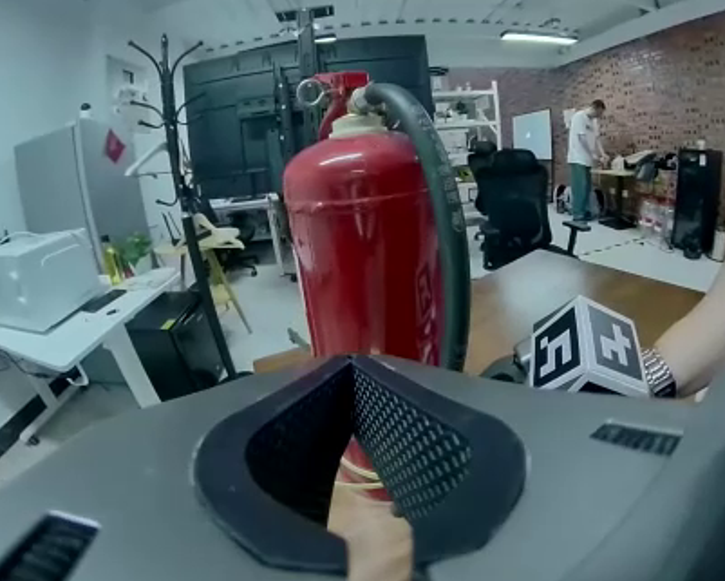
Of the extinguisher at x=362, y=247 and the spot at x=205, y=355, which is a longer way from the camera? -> the spot at x=205, y=355
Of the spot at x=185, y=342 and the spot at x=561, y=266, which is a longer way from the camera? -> the spot at x=185, y=342
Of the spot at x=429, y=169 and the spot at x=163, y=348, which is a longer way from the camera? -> the spot at x=163, y=348
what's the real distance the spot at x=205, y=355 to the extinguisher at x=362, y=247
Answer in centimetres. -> 151.8 centimetres
